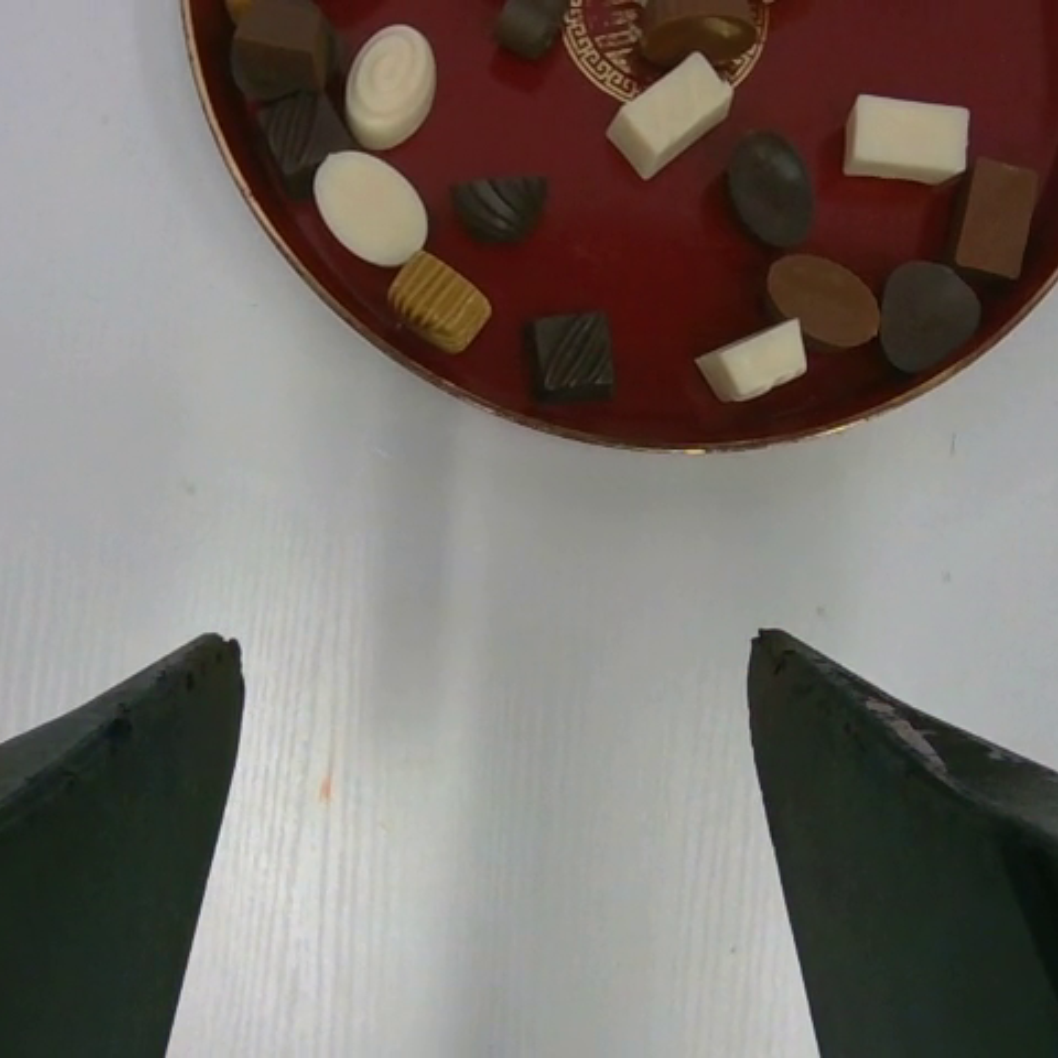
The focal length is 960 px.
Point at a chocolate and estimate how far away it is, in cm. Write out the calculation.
Pixel: (772, 186)
Opposite edges: (745, 139), (798, 243)
Size in pixels = √((798 - 745)² + (243 - 139)²) = 117 px
Real size ≈ 3.6 cm
Distance = focal length · real size / size in pixels = 960 · 3.6 / 117 = 29.5 cm
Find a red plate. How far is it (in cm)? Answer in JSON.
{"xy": [642, 254], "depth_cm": 30.6}
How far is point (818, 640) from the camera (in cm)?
30.5
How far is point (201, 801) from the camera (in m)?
0.13
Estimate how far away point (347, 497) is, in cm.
30.0
